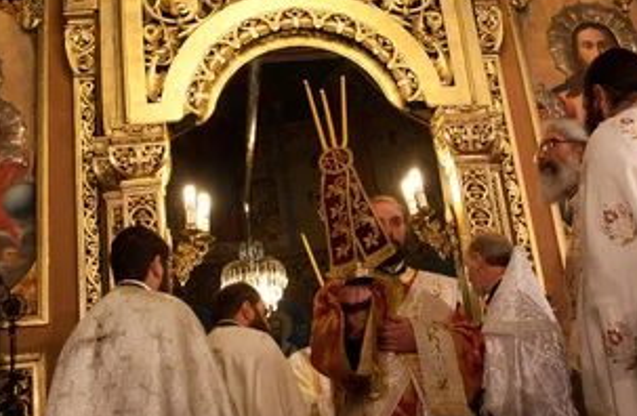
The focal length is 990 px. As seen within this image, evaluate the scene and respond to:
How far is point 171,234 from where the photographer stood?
609cm

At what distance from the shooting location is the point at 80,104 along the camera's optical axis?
5.91 metres

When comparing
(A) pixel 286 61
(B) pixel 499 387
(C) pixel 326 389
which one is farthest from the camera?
(A) pixel 286 61

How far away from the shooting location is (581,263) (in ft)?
10.6

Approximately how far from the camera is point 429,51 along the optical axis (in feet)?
20.2

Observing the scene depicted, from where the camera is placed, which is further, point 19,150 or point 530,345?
point 19,150

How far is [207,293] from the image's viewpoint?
25.9ft

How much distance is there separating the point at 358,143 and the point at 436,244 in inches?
70.5

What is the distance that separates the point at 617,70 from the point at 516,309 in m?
1.17

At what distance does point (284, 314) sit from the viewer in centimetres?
739

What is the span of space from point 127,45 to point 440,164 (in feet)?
6.55

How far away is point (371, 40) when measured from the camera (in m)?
6.15

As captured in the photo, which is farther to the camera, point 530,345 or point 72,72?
point 72,72

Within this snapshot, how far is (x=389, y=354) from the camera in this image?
420 centimetres

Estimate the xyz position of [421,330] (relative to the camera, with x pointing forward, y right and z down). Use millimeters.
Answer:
(4204, 436, 518)

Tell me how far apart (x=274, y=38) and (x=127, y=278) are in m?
2.53

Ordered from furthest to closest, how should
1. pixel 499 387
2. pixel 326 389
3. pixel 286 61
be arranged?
pixel 286 61 > pixel 326 389 > pixel 499 387

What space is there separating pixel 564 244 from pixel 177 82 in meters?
2.46

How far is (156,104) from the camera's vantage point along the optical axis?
5837mm

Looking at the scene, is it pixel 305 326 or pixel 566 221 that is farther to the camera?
pixel 305 326

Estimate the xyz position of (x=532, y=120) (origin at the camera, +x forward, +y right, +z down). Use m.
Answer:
(6.07, 1.33, -0.54)

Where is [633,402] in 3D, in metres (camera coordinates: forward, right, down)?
(2.97, 0.95, 0.59)

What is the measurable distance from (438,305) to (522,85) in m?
2.19
